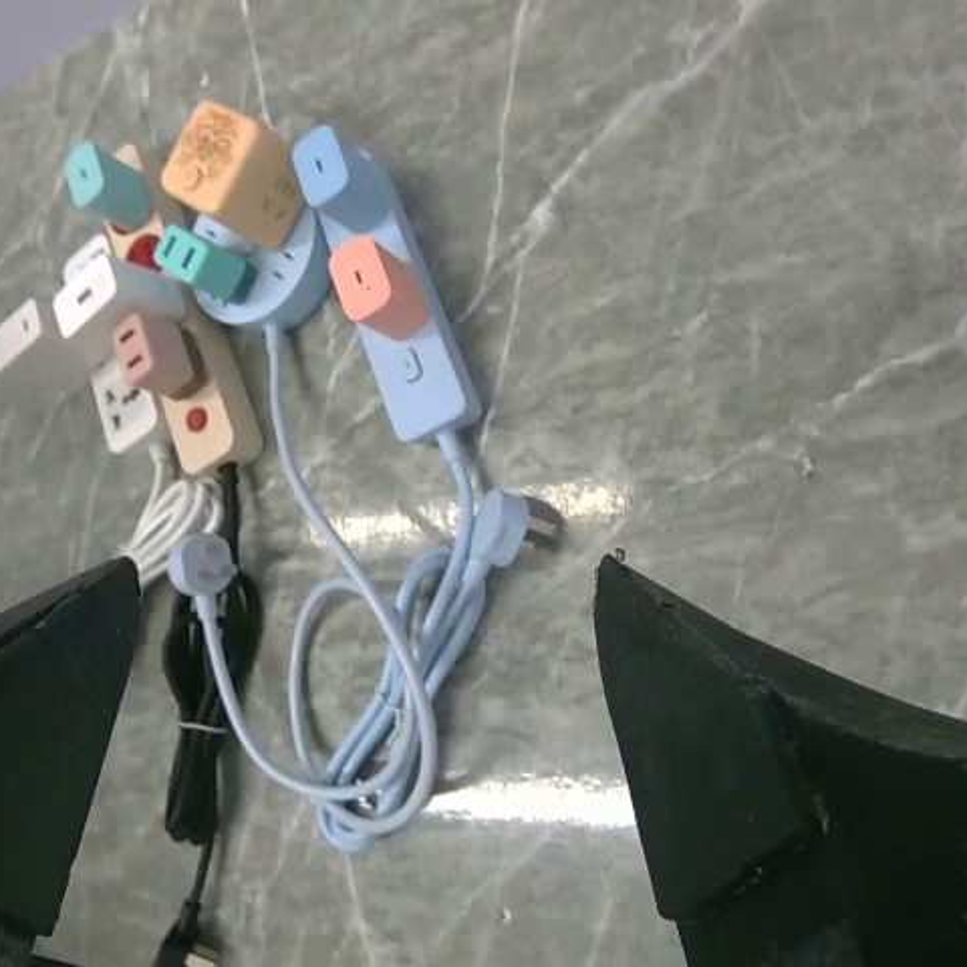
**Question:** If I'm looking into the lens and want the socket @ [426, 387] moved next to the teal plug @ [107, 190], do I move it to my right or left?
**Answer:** right

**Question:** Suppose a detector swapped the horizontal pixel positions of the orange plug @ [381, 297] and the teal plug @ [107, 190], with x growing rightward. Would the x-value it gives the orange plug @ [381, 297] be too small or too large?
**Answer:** too small

